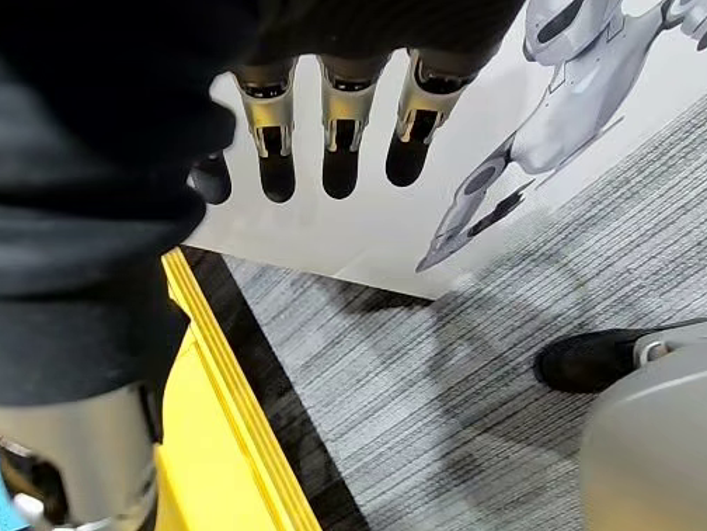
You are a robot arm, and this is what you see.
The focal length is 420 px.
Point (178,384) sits 532 mm from the camera.
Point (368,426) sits 644 mm from the camera.
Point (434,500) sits 599 mm from the camera.
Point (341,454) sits 660 mm from the camera.
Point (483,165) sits 319 mm from the camera.
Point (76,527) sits 69 mm from the camera.
